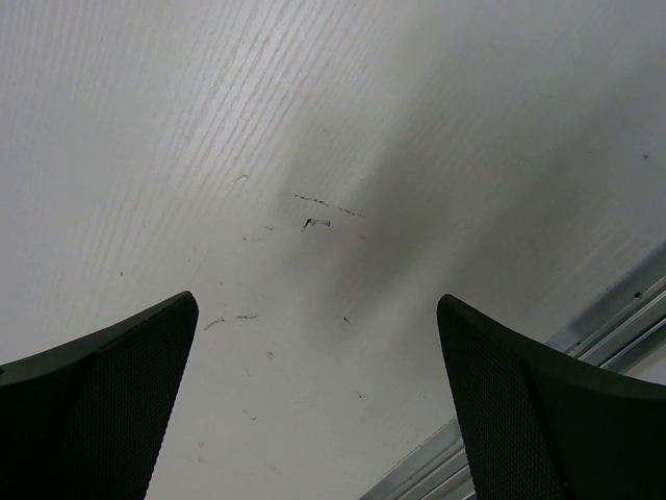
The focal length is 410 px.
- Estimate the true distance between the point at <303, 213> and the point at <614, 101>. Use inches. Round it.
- 5 in
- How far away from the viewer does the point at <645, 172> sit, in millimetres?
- 161 mm
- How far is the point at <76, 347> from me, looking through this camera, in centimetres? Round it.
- 9 cm
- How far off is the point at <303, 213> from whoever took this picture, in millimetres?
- 193 mm
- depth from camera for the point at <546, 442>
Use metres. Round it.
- 0.07 m
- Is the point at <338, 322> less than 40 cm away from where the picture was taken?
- Yes
